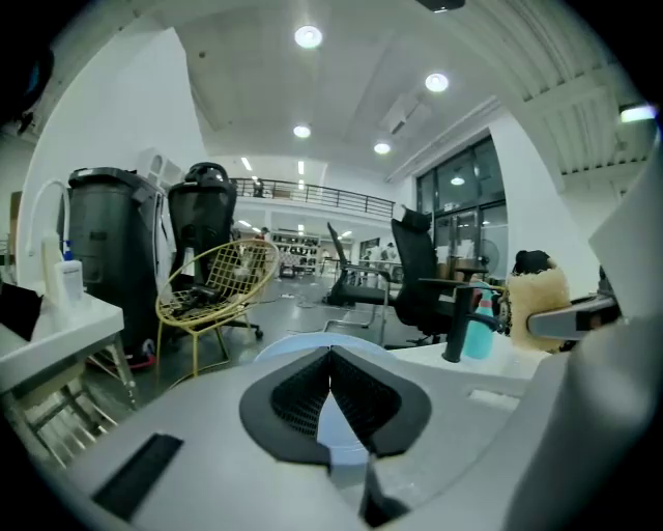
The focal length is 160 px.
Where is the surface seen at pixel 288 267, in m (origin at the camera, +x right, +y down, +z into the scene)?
(-1.315, -0.009, 4.912)

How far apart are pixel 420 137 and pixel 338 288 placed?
5.536m

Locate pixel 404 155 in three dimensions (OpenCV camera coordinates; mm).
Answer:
(2593, -3898, 4455)

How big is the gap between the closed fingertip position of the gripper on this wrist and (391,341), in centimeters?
145.4

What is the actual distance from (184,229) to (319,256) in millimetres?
5127

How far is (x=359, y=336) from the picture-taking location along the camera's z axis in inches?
52.56

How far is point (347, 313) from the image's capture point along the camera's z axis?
196.5 centimetres

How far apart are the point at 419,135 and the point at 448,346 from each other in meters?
5.834

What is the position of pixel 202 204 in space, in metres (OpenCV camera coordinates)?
(-0.695, -0.343, 0.687)

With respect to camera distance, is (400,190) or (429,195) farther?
(400,190)

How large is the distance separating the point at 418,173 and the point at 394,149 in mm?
1147

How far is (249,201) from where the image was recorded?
4.924 metres

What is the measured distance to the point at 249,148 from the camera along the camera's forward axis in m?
4.620

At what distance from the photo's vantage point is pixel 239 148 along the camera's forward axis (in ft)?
14.967

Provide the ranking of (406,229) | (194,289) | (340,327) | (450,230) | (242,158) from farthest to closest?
(242,158) → (450,230) → (340,327) → (406,229) → (194,289)

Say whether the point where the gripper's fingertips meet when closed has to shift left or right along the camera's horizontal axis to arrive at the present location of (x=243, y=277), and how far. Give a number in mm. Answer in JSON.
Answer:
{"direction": "left", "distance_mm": 436}

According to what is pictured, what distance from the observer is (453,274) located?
11.309ft

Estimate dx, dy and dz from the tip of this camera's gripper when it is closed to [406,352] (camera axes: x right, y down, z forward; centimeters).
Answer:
(17.6, 14.9, 21.7)

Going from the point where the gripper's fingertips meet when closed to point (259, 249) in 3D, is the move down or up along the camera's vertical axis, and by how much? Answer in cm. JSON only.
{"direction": "up", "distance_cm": 14.2}

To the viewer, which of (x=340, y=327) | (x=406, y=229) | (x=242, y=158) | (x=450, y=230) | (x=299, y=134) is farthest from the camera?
(x=242, y=158)

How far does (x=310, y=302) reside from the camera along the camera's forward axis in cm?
229.0

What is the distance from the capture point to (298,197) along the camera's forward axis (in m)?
5.214

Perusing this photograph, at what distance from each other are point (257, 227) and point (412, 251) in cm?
591.5

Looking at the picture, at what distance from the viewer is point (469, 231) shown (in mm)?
3043

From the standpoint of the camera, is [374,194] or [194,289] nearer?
[194,289]

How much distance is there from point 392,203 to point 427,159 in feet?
6.805
